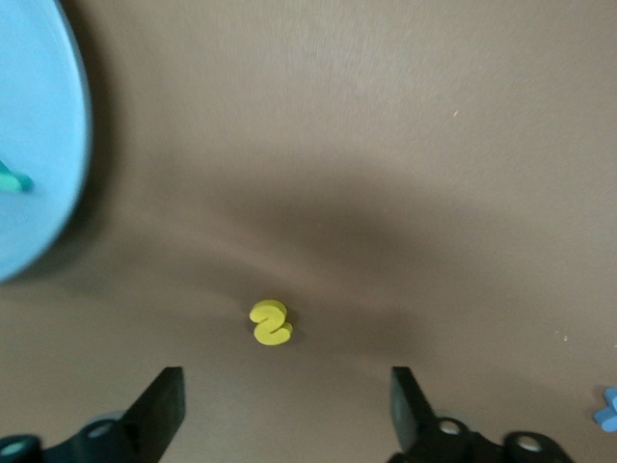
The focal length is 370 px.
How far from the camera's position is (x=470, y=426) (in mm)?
224

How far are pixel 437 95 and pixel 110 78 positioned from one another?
15.8 centimetres

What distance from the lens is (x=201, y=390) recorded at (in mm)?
229

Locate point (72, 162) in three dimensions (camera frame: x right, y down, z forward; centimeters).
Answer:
(-10.8, -3.3, 16.7)

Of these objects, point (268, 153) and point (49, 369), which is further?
point (49, 369)

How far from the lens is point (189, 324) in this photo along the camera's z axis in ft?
0.711

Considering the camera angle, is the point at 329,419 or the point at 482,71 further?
the point at 329,419

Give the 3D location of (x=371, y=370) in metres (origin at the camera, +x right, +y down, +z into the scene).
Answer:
(0.035, 0.079, 0.217)

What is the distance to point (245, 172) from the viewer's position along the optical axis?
7.49 inches

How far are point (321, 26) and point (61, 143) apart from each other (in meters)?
0.137

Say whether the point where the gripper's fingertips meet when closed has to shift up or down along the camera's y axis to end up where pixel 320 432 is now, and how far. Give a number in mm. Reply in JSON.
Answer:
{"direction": "down", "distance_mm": 61}

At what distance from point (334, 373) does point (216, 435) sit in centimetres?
9.0

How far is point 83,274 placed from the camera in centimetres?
21.2

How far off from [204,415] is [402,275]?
152 mm

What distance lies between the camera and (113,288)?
0.699 feet

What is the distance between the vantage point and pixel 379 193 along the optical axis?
18.9cm

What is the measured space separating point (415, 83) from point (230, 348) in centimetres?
17.4

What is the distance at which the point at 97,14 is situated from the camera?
174mm

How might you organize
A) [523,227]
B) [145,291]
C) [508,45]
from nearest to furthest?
[508,45] < [523,227] < [145,291]

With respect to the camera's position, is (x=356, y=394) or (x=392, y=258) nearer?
(x=392, y=258)

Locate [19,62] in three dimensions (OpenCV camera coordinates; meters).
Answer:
(-0.137, -0.082, 0.175)

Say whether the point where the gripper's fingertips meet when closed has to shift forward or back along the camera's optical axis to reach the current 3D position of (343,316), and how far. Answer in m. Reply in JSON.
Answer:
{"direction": "forward", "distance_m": 0.045}

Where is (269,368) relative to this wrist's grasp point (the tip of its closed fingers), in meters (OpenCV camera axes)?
(-0.015, 0.017, 0.057)

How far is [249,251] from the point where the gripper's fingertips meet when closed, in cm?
7.0

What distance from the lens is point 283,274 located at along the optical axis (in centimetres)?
20.4

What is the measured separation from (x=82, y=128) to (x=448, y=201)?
17.3 cm

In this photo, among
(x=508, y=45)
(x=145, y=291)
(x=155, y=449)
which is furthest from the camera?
(x=145, y=291)
